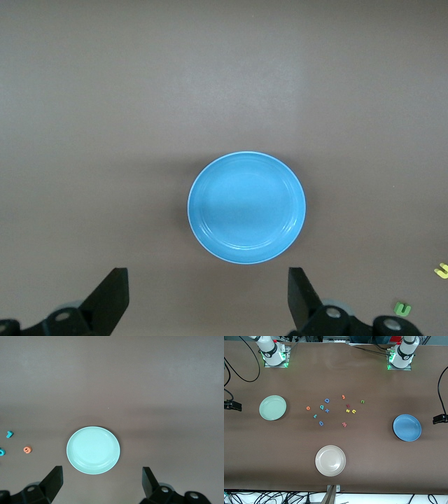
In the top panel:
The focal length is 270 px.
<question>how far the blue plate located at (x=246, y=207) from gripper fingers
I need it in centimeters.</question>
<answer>The fingertips are 31.3 cm from the blue plate located at (x=246, y=207).</answer>
